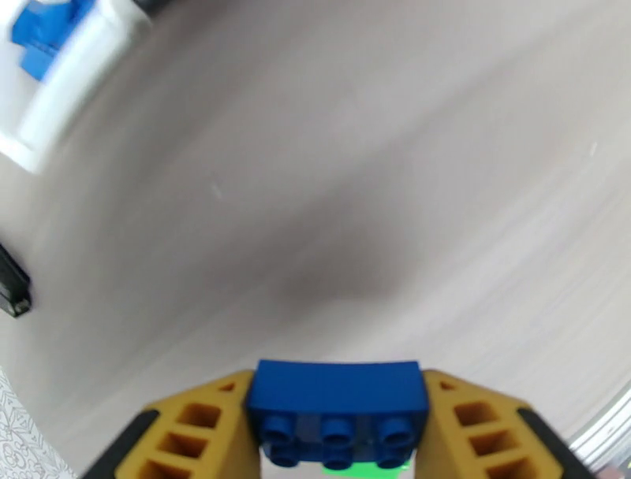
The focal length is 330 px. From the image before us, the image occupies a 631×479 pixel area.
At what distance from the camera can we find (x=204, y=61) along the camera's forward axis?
0.467 ft

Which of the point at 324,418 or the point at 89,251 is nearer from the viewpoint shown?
the point at 324,418

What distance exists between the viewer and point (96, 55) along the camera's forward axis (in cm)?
11.4

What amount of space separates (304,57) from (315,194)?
0.065 meters

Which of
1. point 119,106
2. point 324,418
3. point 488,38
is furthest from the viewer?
point 119,106

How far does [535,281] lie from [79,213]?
267 millimetres

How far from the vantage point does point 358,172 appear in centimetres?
14.2

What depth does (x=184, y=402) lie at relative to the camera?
66mm

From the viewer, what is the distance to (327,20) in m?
0.134

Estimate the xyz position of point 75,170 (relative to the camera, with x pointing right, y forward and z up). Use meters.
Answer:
(-0.165, 0.159, 0.038)

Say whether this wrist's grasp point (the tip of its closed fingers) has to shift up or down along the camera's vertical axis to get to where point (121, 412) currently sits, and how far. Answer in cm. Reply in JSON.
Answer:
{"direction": "down", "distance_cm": 9.3}

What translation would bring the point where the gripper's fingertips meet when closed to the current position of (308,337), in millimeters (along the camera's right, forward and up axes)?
(-13, 63, -4)

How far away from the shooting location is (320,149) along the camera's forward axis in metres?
0.142

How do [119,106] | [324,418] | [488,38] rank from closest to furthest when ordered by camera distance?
[324,418]
[488,38]
[119,106]

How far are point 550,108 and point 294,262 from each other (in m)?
0.149

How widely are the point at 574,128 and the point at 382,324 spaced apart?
0.142 metres

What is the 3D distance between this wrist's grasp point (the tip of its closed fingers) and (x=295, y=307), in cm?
6.6

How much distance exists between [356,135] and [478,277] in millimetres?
85

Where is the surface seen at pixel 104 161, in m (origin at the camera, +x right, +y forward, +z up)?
(-0.134, 0.155, 0.040)

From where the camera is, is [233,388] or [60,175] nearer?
[233,388]

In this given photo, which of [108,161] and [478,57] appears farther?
[108,161]

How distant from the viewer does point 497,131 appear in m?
0.132

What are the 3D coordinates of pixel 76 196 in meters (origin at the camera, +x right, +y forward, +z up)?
(-0.163, 0.161, 0.021)

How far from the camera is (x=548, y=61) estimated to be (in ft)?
0.403

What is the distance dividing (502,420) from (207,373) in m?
0.157

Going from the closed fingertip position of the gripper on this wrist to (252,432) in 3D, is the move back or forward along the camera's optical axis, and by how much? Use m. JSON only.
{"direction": "back", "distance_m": 0.018}

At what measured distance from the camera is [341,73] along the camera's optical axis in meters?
0.137
